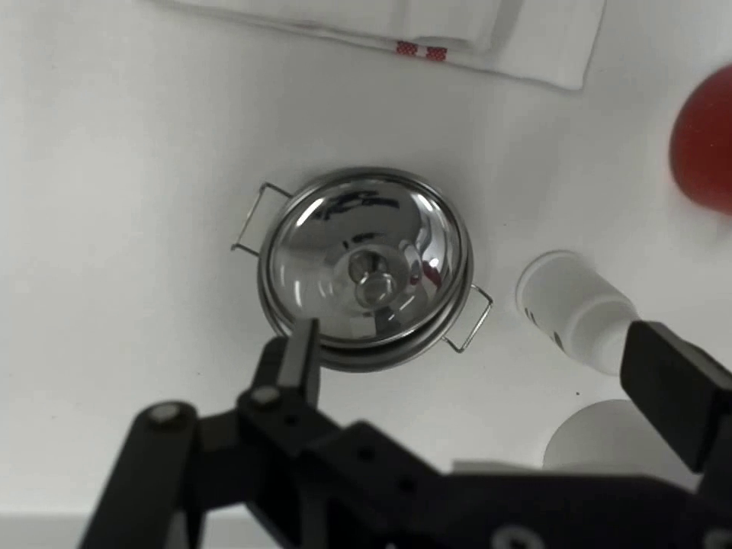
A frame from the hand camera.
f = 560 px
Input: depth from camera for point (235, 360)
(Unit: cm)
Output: 29.4 cm
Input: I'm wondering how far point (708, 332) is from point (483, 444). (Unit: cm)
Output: 15.4 cm
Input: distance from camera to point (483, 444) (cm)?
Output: 34.3 cm
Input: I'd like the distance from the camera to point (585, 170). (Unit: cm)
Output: 29.0 cm
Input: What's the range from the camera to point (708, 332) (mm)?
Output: 343 mm
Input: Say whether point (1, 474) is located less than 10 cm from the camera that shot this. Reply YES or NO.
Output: NO
